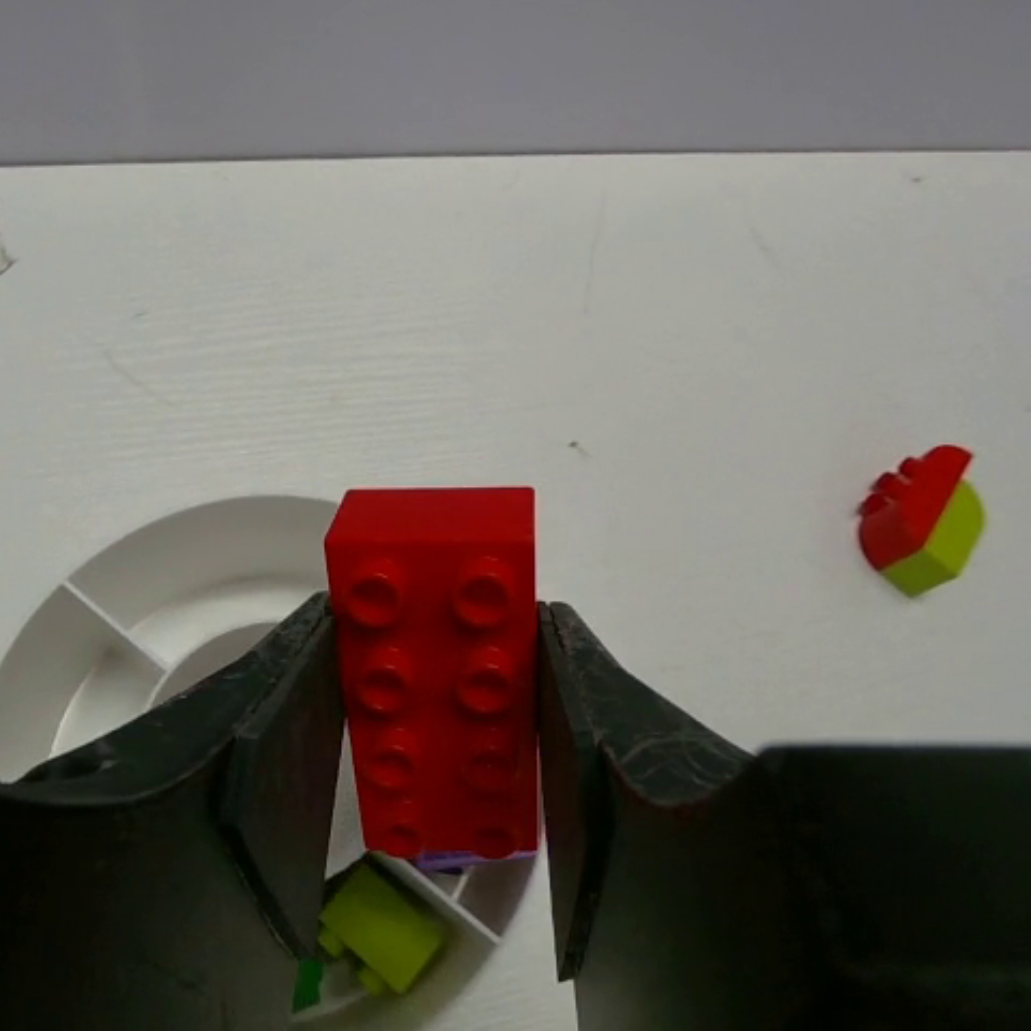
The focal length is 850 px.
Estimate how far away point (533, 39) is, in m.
0.38
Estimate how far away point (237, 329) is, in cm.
36.4
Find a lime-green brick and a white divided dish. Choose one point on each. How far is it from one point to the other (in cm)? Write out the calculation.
Lime-green brick: at (941, 559), depth ≈ 36.4 cm
White divided dish: at (200, 559), depth ≈ 25.9 cm
Offset in the image plane ≈ 28.7 cm
Depth offset = 36.4 − 25.9 = 10.5 cm
Total distance = √(offset in the image plane² + depth offset²) = √(28.7² + 10.5²) = 30.6 cm
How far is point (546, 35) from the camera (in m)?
0.38
